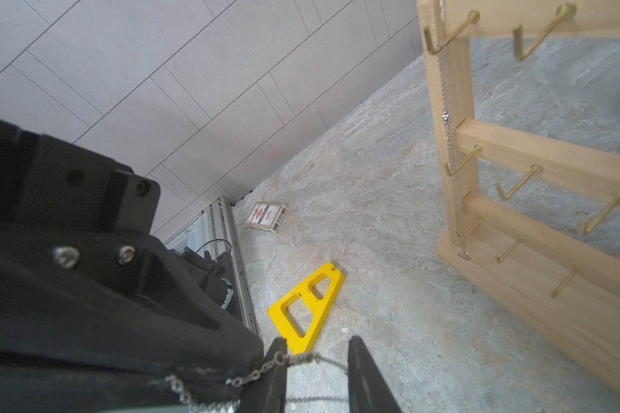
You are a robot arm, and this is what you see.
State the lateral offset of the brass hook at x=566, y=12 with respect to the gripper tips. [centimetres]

10.1 centimetres right

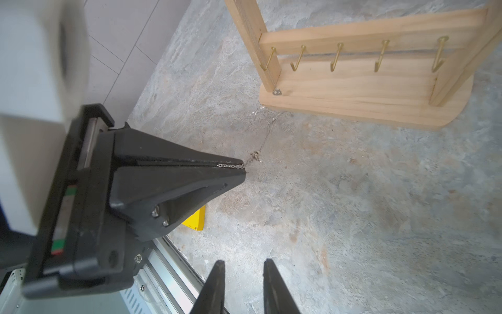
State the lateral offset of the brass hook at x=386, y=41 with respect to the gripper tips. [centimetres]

13.6 centimetres right

